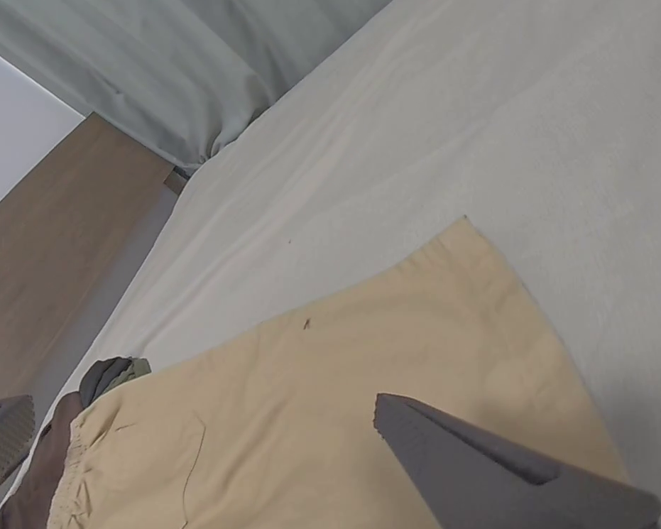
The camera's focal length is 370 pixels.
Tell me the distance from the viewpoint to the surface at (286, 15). approx. 87.0 cm
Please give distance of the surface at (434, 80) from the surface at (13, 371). approx. 109.2 cm
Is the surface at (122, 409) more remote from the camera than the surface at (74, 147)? no
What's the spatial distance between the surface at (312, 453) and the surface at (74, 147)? approx. 126.9 cm
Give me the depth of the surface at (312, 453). approx. 23.7 cm
